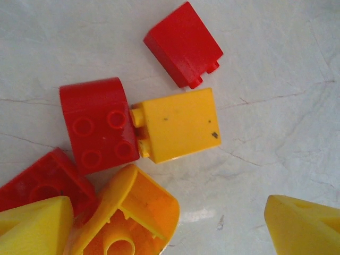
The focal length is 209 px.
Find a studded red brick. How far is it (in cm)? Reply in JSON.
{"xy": [98, 124], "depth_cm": 10.1}
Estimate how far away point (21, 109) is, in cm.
10.9
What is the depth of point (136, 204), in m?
0.098
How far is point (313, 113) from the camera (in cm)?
17.8
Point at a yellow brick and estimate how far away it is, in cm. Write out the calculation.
Location: (178, 124)
Endpoints: (138, 135), (216, 117)
Apparent size = √((216 - 138)² + (135 - 117)²) = 80 px
True size ≈ 4.2 cm
Depth = focal length × true size / apparent size = 209 × 4.2 / 80 = 11.0 cm
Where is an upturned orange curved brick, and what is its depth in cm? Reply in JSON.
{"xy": [130, 218], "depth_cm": 9.5}
